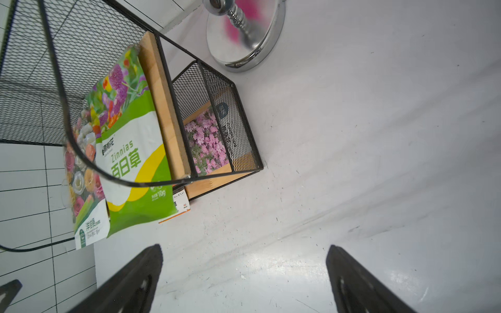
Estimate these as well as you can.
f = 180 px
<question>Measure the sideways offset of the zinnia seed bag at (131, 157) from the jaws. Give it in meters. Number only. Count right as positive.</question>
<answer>-0.120</answer>
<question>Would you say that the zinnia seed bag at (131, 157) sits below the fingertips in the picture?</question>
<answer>no</answer>
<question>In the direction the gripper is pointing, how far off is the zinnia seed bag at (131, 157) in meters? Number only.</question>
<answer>0.100</answer>
